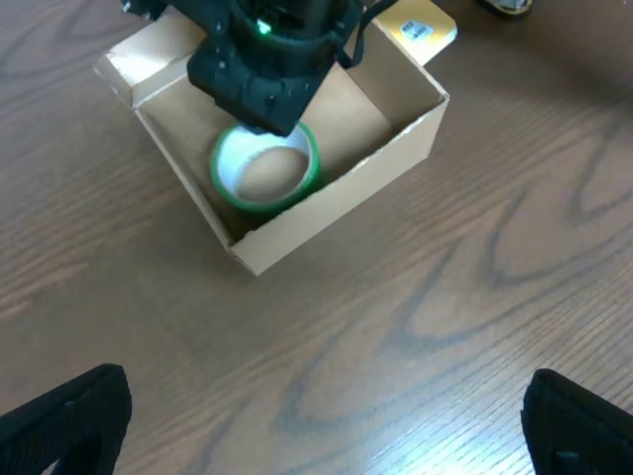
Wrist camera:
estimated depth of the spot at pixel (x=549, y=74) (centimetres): 41.5
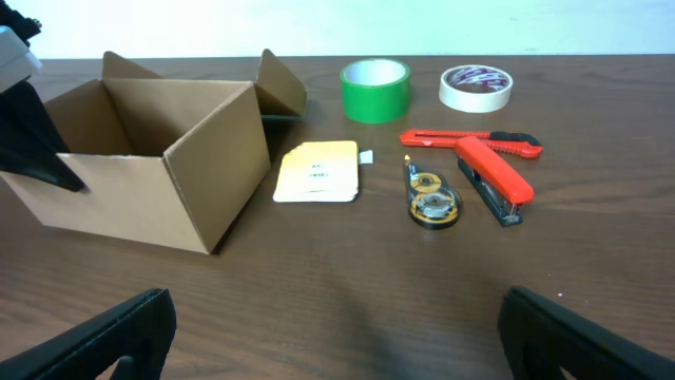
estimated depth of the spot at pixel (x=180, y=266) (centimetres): 29.4
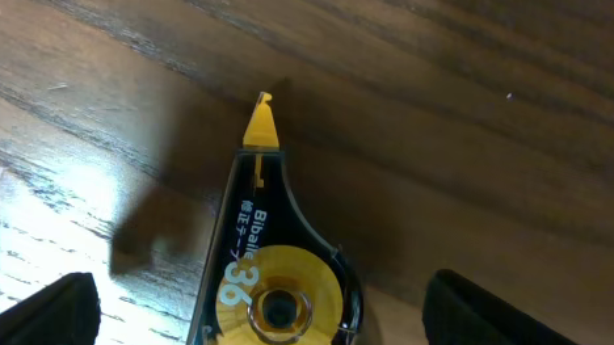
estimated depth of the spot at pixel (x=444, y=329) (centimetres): 9.2
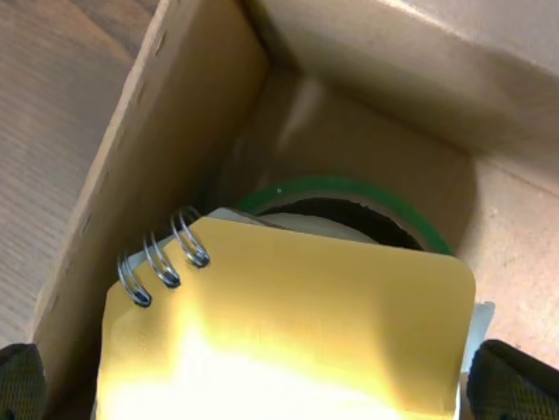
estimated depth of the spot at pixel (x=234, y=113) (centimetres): 16.5
